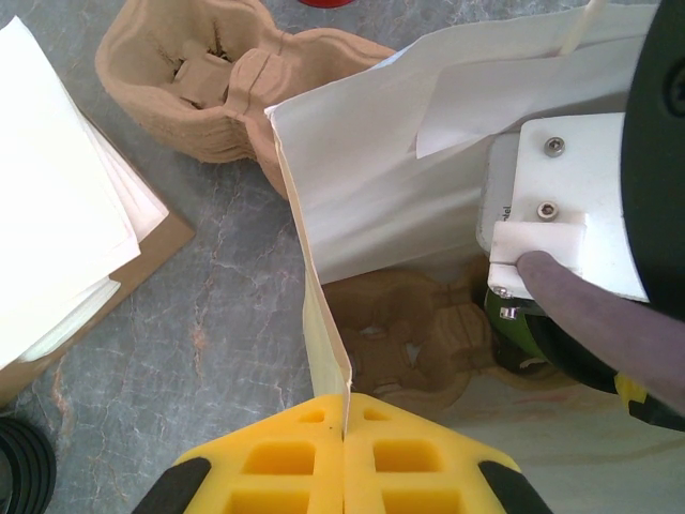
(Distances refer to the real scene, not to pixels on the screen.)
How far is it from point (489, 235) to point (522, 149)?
0.027 meters

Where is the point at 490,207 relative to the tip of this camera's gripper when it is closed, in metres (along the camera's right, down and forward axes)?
(0.047, -0.050, 0.037)

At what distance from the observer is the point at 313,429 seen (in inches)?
2.88

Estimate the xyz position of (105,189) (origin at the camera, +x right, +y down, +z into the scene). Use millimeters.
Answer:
(-164, -49, 295)

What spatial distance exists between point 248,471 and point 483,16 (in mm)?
454

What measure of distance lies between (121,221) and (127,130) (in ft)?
0.394

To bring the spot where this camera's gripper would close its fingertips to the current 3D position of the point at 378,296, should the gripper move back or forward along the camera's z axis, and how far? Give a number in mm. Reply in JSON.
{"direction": "forward", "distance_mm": 217}

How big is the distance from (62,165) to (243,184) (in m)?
0.131

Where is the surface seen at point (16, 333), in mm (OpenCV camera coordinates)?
(-213, 50, 277)

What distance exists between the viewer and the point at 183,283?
0.341m

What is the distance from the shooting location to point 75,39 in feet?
1.261

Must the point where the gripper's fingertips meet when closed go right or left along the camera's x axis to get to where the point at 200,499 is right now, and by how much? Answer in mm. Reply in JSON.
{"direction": "left", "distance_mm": 19}

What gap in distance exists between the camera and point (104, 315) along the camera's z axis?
330 mm

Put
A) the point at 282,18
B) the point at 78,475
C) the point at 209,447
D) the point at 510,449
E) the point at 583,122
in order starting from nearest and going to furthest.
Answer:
the point at 209,447
the point at 583,122
the point at 510,449
the point at 78,475
the point at 282,18

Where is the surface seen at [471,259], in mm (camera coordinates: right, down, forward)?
(97, 1, 306)

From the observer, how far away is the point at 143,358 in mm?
328

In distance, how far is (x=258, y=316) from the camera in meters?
0.337

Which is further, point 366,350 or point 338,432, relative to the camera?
point 366,350

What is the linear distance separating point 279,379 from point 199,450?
0.884ft

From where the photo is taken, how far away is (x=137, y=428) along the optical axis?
0.318 metres

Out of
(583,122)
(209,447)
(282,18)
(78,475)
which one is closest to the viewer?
(209,447)

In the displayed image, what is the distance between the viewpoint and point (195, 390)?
12.77 inches

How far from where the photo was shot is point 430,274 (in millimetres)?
312

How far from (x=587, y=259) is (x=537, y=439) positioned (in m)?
0.215

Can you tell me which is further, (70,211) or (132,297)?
(132,297)

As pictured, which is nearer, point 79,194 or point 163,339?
point 79,194

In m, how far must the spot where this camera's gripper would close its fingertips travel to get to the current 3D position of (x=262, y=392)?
0.249
